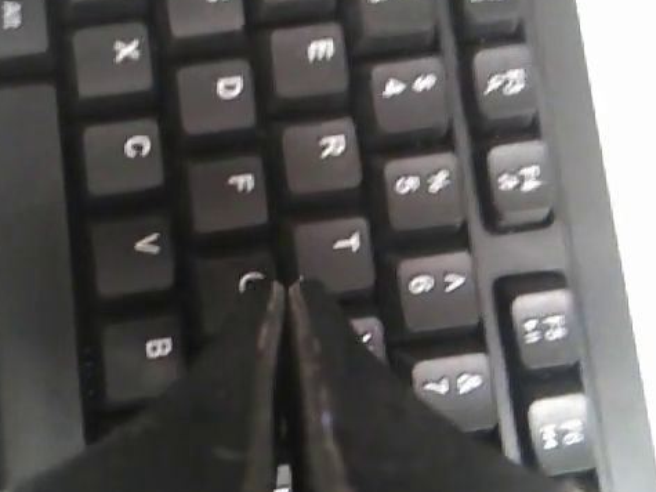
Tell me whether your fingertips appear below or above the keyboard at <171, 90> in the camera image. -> below
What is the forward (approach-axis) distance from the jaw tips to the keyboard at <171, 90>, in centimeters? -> 3.1 cm
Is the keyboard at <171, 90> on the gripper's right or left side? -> left
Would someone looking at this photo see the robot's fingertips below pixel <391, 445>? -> no
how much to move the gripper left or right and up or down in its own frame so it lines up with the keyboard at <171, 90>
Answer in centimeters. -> 2.2 cm left, 4.2 cm up
